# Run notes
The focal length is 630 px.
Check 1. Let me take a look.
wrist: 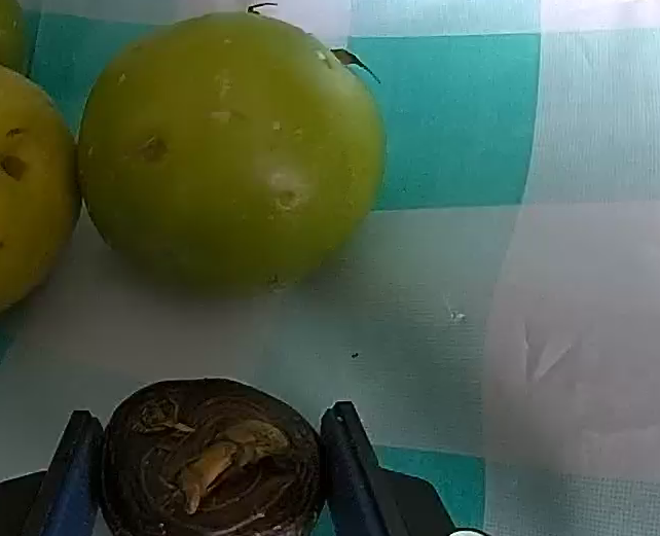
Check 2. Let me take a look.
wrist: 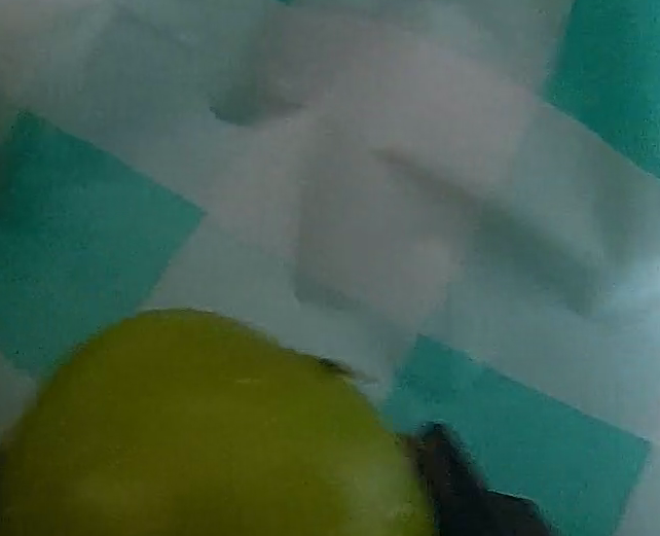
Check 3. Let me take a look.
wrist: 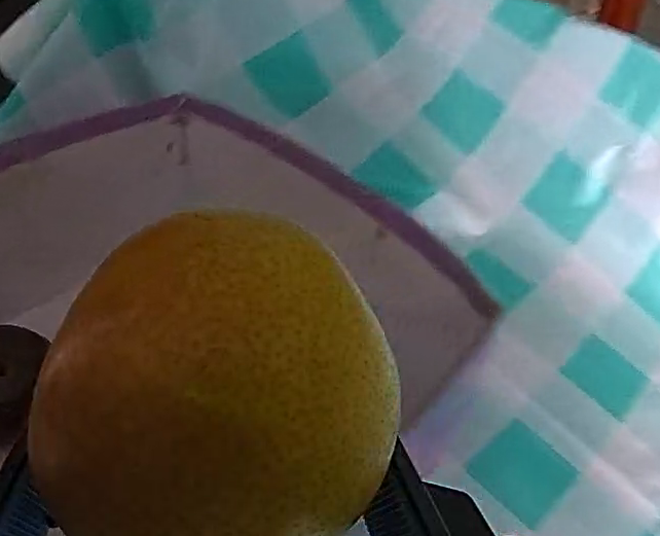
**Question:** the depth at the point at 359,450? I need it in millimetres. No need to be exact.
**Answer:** 86 millimeters

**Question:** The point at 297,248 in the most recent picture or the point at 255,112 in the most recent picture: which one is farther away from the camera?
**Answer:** The point at 255,112 in the most recent picture

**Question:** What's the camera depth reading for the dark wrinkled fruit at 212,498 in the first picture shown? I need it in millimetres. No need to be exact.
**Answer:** 97 millimeters

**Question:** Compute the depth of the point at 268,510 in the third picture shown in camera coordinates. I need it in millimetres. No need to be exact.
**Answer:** 79 millimeters

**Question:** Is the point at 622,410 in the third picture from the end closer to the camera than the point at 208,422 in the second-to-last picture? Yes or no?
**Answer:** No

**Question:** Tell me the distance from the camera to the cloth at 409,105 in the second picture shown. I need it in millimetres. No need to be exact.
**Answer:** 122 millimeters

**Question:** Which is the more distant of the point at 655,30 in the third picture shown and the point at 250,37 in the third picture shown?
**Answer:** The point at 655,30 in the third picture shown

